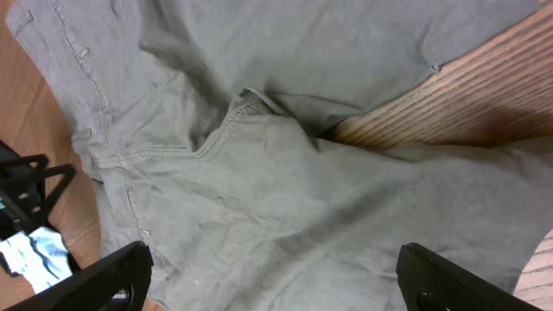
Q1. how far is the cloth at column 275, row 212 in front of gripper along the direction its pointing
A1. 14.9 cm forward.

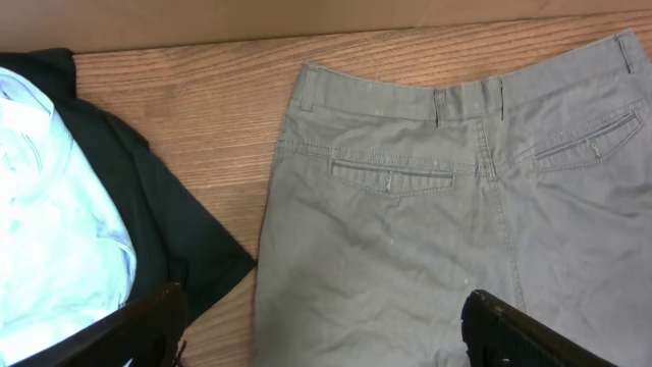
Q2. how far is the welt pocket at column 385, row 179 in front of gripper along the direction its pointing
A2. 26.3 cm forward.

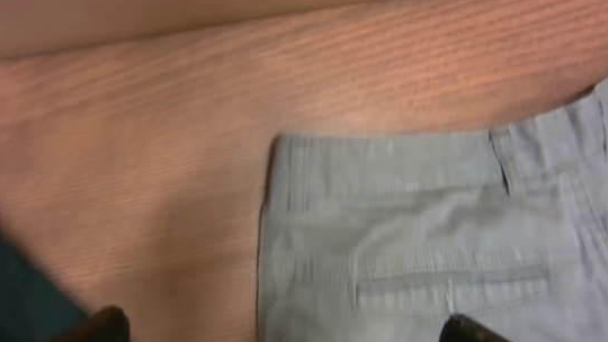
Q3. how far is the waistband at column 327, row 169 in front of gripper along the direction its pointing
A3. 17.3 cm forward.

